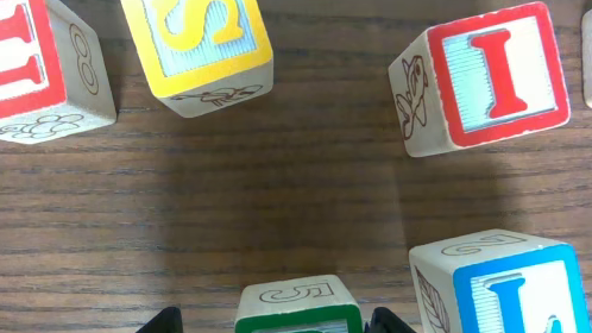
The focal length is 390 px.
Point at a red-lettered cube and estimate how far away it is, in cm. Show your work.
Pixel: (476, 75)
Endpoints: (463, 20), (491, 141)
Size in the image = √((491 − 463)² + (141 − 20)²) = 124 px
Physical size ≈ 2.9 cm
Distance = focal length × physical size / size in the image = 390 × 2.9 / 124 = 9.1 cm
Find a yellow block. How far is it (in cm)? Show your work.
Pixel: (222, 51)
Endpoints: (134, 42), (256, 1)
Size in the image = √((256 − 134)² + (42 − 1)²) = 129 px
Physical size ≈ 3.0 cm
Distance = focal length × physical size / size in the image = 390 × 3.0 / 129 = 9.1 cm
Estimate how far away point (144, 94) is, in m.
0.119
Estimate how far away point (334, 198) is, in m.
0.119
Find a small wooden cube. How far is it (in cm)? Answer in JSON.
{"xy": [298, 328], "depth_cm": 8.9}
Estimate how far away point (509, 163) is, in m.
0.119
